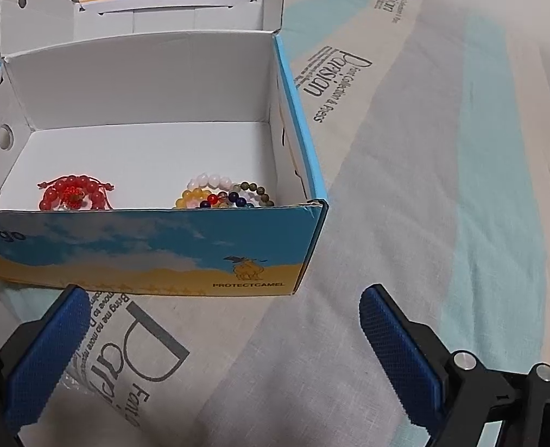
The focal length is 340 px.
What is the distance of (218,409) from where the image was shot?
21.7cm

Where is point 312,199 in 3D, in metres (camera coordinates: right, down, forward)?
(0.021, -0.013, 0.185)

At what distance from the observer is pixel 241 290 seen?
0.255m

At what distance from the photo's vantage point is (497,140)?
45.1 centimetres

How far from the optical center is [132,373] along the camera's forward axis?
0.228 metres

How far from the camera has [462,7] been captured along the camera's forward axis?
818 millimetres

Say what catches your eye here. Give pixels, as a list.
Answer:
- red bead bracelet [73,193]

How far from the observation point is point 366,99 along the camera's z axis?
46.4cm

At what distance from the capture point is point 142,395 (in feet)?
0.731

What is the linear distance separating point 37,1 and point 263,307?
0.502 m

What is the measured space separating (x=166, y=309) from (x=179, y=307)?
0.011m

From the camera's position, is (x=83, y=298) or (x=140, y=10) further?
(x=140, y=10)

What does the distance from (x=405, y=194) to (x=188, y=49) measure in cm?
28.1

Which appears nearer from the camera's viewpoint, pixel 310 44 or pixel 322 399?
pixel 322 399

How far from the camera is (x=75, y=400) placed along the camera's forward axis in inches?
25.43

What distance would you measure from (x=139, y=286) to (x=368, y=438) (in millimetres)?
214

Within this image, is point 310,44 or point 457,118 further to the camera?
point 310,44

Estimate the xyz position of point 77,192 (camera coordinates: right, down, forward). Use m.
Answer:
(-0.197, -0.029, 0.293)
